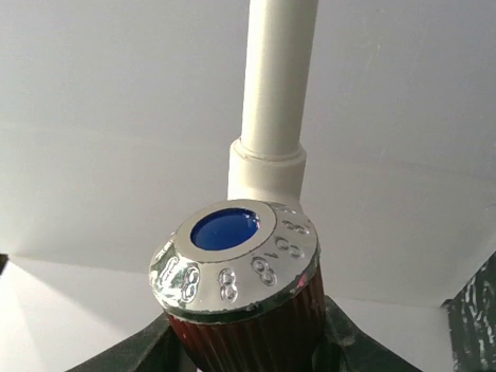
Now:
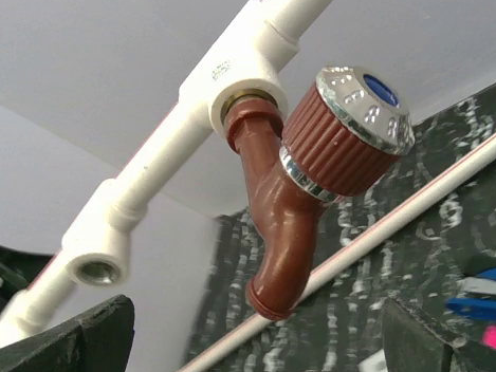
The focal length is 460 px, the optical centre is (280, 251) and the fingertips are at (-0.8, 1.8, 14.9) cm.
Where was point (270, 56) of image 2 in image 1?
[269, 186]
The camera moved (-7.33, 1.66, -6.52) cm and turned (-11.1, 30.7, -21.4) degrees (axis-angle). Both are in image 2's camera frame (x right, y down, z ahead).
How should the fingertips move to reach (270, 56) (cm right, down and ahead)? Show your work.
In image 1: (269, 186)
Lens distortion: small
With the camera's turn undone = (269, 186) rotated by (11.1, -30.7, 21.4) degrees = (42, 20)
Parallax in x = 42 - 270 = -228 px
Pixels from centre = 42 - 280 = -238 px
Depth = (focal length · move right - pixels from centre · move ahead) / parallax = (460 · (-7.33) - (-238) · (-6.52)) / (-228) = (-3371.8 - 1551.76) / (-228) = -4923.56 / (-228) = 21.6 cm
Right of the camera = (x - centre x) · depth / focal length = (270 - 280) · 21.6 / 460 = -0.5 cm
Down from the camera = (y - centre y) · depth / focal length = (56 - 251) · 21.6 / 460 = -9.2 cm
Offset = (right, down, depth) - fingertips = (-0.5, -9.2, 21.6) - (-0.8, 1.8, 14.9) = (0.3, -11.0, 6.7) cm
If I closed now, would that point be between the fingertips? no
